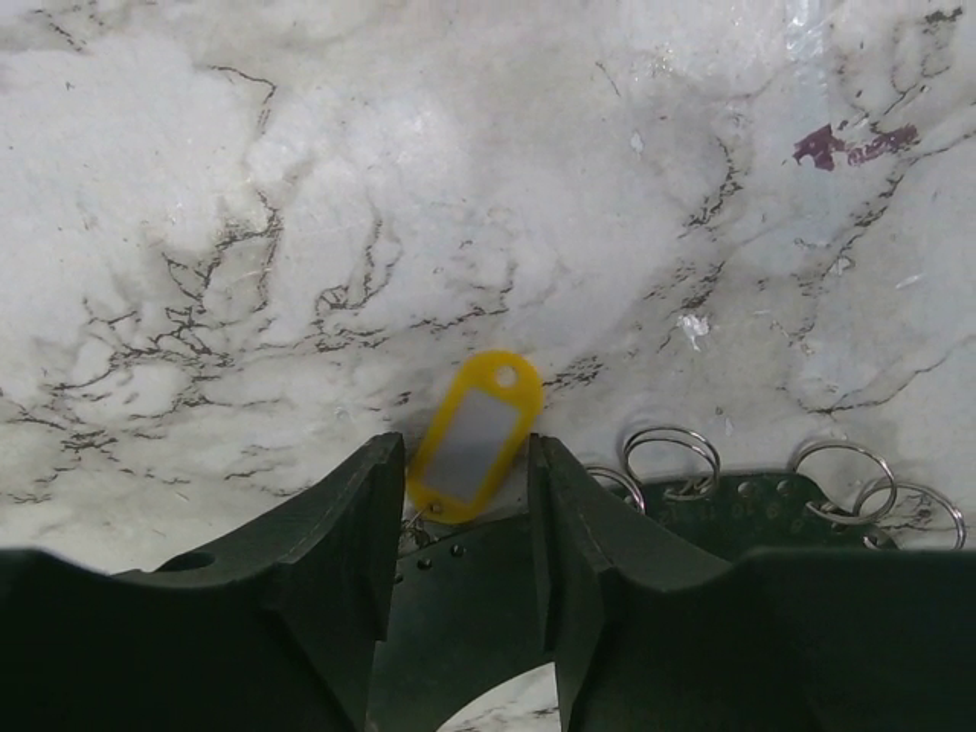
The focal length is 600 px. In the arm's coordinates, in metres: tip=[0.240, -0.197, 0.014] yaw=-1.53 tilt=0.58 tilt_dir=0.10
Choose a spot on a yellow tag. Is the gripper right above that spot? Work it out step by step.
Yellow tag: at (476, 427)
Spot straight below the gripper: (466, 444)
Offset right in the image ≈ 0.002 m
Offset up in the image ≈ 0.005 m
Image right, in the arm's axes = (cos(yaw), sin(yaw)) = (cos(-1.53), sin(-1.53)) = (0.041, -0.999)
Image up, in the arm's axes = (-sin(yaw), cos(yaw)) = (0.999, 0.041)
Move = offset right * image right + offset up * image up = 0.002 * (0.041, -0.999) + 0.005 * (0.999, 0.041) = (0.005, -0.002) m
Target = tip + move = (0.240, -0.197) + (0.005, -0.002) = (0.245, -0.199) m
Distance to move = sqrt(0.005^2 + (-0.002)^2) = 0.005 m
Lined up (within 0.02 m)? 0.005 < 0.02, so yes
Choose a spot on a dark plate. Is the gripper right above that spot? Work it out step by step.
Dark plate: at (732, 500)
Spot straight below the gripper: (466, 444)
Offset right in the image ≈ 0.068 m
Offset up in the image ≈ -0.015 m
Image right, in the arm's axes = (cos(yaw), sin(yaw)) = (cos(-1.53), sin(-1.53)) = (0.041, -0.999)
Image up, in the arm's axes = (-sin(yaw), cos(yaw)) = (0.999, 0.041)
Move = offset right * image right + offset up * image up = 0.068 * (0.041, -0.999) + (-0.015) * (0.999, 0.041) = (-0.012, -0.069) m
Target = tip + move = (0.240, -0.197) + (-0.012, -0.069) = (0.228, -0.266) m
Distance to move = sqrt((-0.012)^2 + (-0.069)^2) = 0.070 m
Lined up (within 0.02 m)? 0.070 >= 0.02, so no
